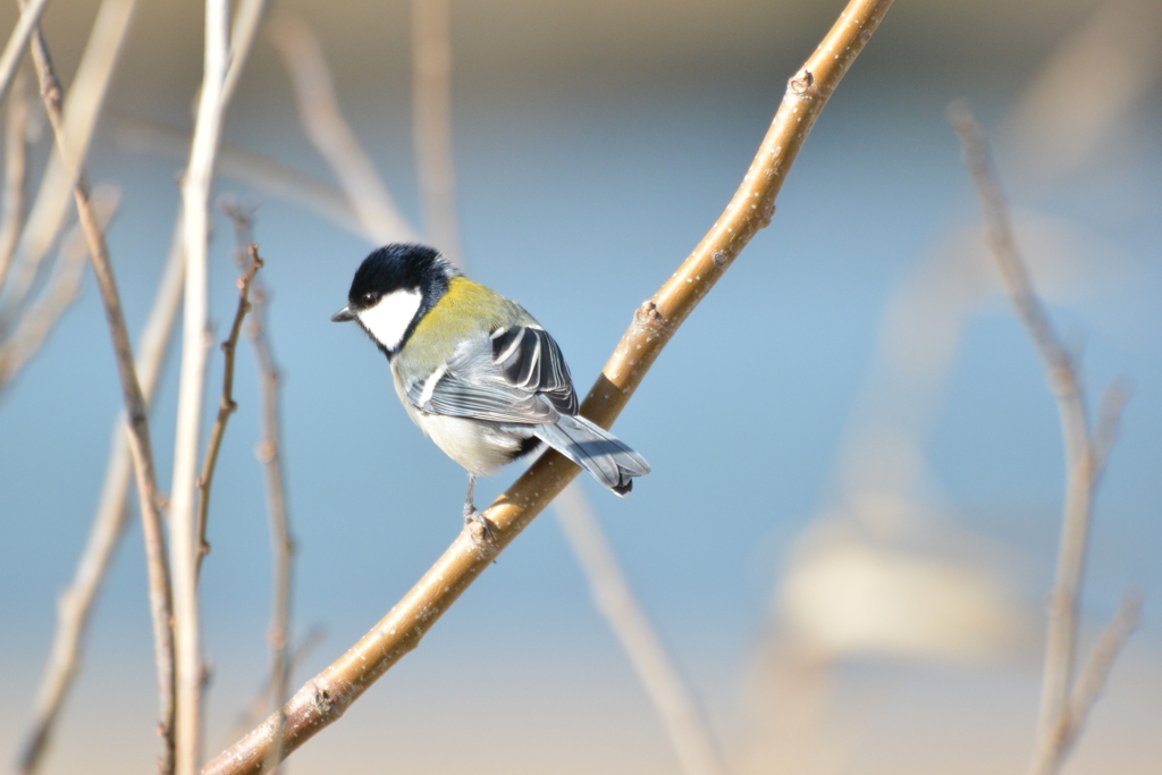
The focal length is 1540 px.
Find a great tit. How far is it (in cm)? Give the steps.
Position in the image: (476, 369)
Endpoints: (359, 267), (624, 494)
Size in pixels = √((624 − 359)² + (494 − 267)²) = 349 px
Actual size ≈ 12.5 cm
Distance = focal length × actual size / size in pixels = 1540 × 12.5 / 349 = 55.2 cm
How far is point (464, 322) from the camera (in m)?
0.572
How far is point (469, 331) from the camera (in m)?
0.567
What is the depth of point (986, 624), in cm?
54.9
